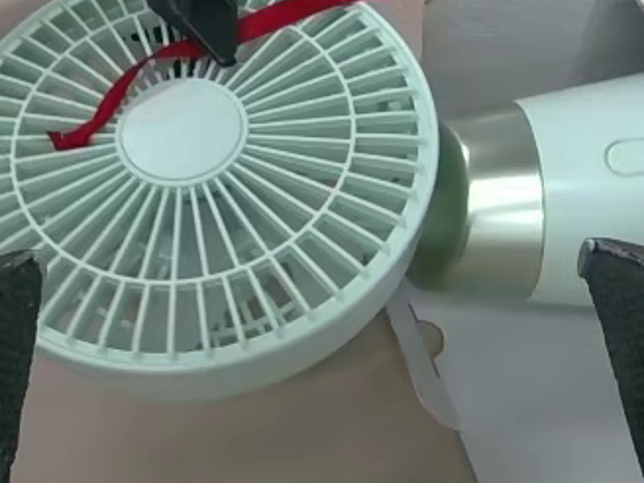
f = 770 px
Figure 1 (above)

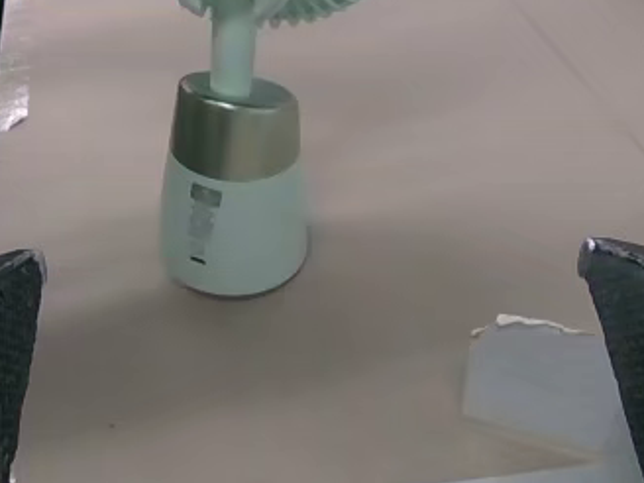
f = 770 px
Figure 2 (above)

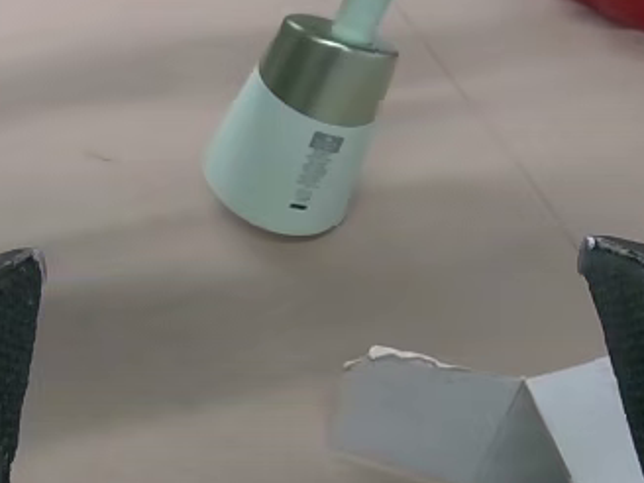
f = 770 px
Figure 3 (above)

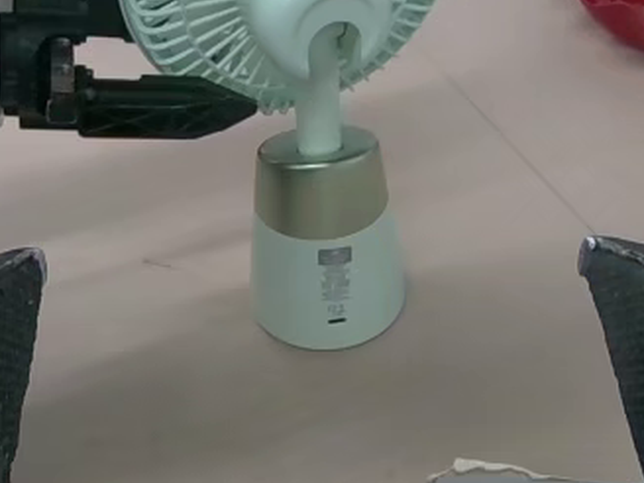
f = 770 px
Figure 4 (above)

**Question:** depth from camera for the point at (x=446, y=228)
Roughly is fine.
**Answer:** 44cm.

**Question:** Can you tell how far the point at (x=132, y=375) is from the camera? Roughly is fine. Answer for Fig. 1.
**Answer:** 19cm.

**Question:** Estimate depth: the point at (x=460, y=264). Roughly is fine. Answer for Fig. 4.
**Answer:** 42cm.

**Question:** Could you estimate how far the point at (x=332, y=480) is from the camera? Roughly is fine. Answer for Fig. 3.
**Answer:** 30cm.

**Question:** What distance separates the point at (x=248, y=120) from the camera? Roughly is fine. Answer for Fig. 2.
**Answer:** 34cm.

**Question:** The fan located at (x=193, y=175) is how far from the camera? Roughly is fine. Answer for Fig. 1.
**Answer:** 22cm.

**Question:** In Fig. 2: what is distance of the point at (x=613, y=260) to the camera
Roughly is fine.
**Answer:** 10cm.

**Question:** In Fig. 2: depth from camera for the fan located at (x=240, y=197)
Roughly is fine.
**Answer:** 36cm.

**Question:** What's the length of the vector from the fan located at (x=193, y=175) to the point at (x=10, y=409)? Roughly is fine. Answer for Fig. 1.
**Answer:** 14cm.

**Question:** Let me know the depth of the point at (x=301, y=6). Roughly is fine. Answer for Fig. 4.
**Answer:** 28cm.

